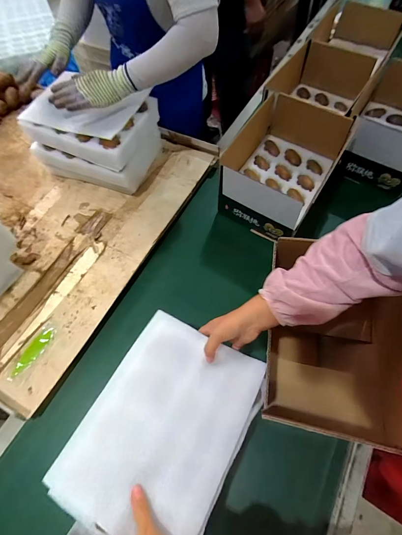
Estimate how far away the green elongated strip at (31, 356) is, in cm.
64.1
